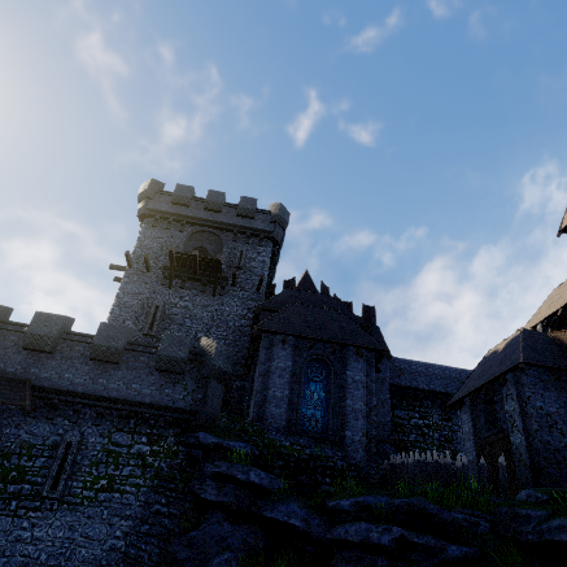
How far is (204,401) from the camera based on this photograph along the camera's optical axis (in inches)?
731

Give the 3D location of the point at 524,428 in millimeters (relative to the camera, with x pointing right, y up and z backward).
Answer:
(10643, -6457, -18233)

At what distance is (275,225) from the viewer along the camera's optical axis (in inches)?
1276

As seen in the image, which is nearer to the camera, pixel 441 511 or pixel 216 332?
pixel 441 511

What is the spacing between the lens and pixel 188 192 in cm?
3227

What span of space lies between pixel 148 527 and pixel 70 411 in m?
6.02

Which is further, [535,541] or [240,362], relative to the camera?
[240,362]

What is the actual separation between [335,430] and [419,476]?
4.10m

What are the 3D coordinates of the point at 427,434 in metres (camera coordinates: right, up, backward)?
(11.47, -12.08, -32.80)

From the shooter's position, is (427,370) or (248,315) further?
(427,370)

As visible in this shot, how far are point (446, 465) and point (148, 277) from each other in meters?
21.5

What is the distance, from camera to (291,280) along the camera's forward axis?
3127 cm

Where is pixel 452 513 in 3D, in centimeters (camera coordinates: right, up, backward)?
(534, -731, -1293)

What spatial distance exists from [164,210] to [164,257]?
158 inches

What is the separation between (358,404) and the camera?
19919mm

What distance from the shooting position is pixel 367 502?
1425 cm

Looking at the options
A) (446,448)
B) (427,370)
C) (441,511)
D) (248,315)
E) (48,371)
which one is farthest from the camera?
(427,370)

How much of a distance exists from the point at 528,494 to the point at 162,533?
13508 mm

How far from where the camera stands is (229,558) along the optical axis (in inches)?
574

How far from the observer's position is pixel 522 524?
12.1 metres

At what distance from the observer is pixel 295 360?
822 inches

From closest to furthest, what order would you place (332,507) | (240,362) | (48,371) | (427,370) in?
(332,507)
(48,371)
(240,362)
(427,370)

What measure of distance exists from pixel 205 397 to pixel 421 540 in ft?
34.0
